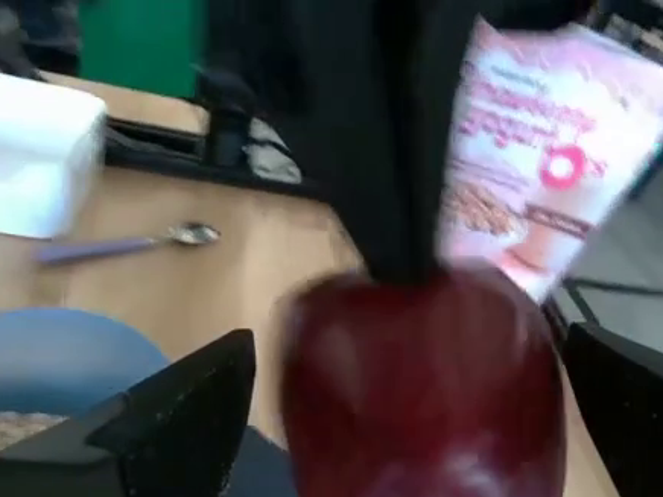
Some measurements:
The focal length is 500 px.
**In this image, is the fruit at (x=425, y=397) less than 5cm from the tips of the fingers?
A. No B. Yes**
B. Yes

